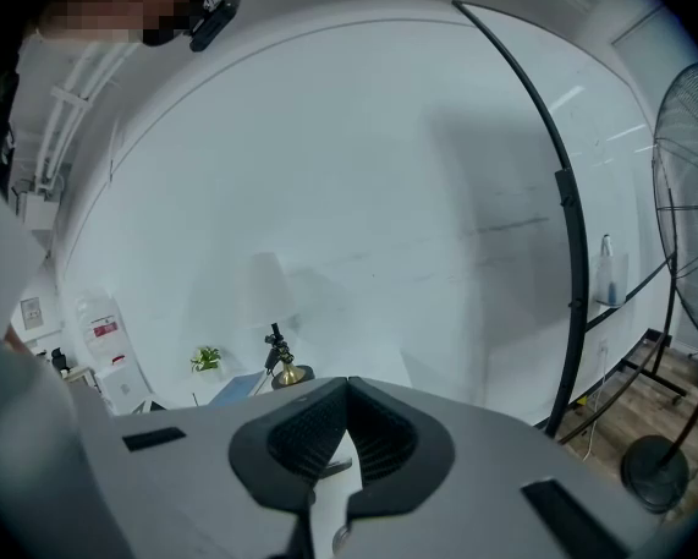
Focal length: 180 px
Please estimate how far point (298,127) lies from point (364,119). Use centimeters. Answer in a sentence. My estimate is 21.9 centimetres.
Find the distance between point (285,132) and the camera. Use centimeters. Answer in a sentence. It's 51.9 centimetres away.
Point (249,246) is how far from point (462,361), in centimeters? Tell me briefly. roughly 82.8 centimetres
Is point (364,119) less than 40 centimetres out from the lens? No.
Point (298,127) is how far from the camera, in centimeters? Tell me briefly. Looks like 51.3 centimetres.
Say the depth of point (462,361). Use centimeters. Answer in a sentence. That's 55.2 centimetres.
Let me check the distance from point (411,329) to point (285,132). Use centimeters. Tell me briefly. Best guess: 77.6 centimetres.
